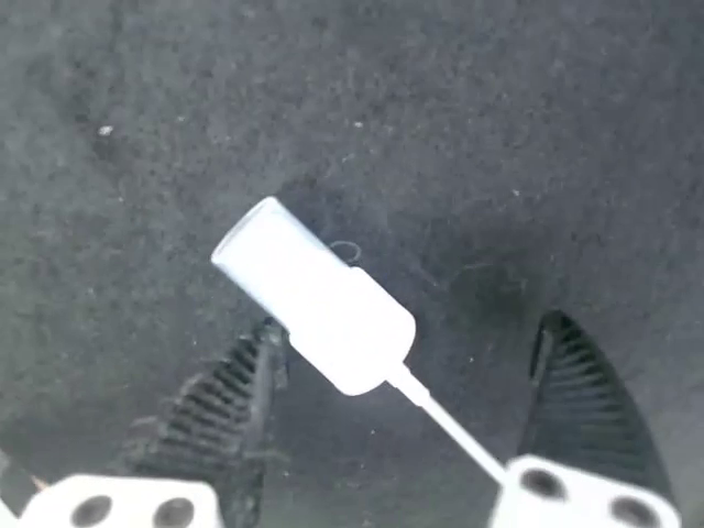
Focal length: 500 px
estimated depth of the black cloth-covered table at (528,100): 10.4 cm
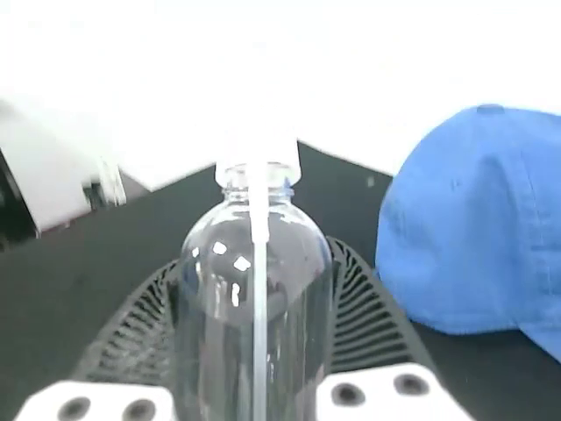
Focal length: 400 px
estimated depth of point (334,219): 40.9 cm
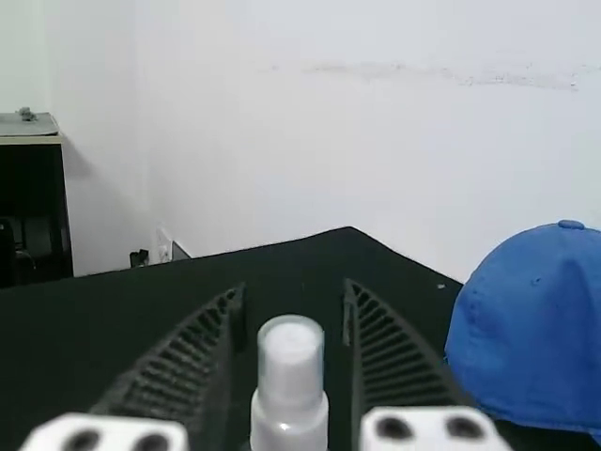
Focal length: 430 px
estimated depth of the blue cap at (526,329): 26.3 cm
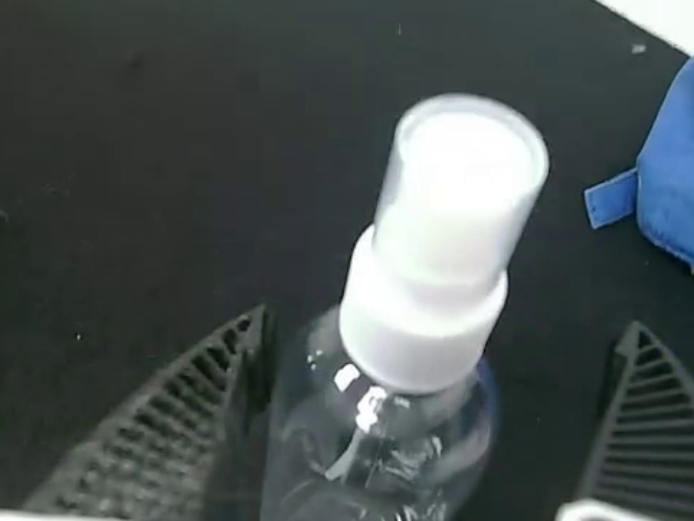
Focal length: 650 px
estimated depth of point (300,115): 31.4 cm
